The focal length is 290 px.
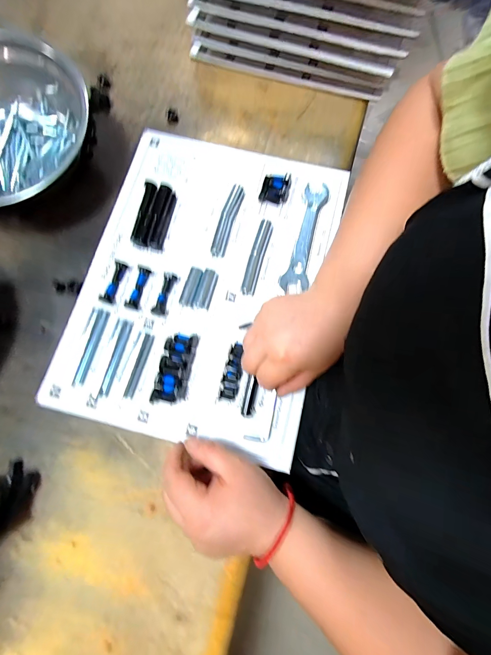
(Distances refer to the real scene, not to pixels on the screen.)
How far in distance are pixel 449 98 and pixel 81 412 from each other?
433mm

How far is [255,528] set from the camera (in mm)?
242

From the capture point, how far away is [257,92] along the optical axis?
418 mm

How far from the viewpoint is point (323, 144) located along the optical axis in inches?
15.80

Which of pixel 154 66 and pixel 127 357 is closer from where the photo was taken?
pixel 127 357

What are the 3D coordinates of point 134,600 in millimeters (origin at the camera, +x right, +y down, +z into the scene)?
(-109, 269, 287)

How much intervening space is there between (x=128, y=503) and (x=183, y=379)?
0.458ft

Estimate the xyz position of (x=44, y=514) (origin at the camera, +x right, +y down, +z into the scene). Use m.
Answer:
(-0.210, 0.195, 0.303)

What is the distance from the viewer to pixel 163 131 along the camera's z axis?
401 millimetres

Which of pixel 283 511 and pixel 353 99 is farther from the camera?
pixel 353 99

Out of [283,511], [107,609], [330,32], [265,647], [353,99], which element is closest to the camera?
[283,511]

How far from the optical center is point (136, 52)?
43.0cm

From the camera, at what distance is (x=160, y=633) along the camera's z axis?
27.7 cm

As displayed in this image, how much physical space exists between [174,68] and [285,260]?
0.341 metres

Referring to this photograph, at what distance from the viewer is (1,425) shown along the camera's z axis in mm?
323

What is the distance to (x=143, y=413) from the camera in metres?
0.318

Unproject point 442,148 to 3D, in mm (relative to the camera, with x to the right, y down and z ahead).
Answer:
(152, -138, 224)

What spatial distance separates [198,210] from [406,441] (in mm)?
334

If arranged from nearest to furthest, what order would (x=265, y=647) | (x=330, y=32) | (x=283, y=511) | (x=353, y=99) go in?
1. (x=283, y=511)
2. (x=330, y=32)
3. (x=353, y=99)
4. (x=265, y=647)

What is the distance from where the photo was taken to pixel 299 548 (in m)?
0.244

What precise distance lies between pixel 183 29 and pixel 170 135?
0.166 metres

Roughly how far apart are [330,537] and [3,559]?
0.328m

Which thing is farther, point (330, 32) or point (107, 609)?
point (330, 32)
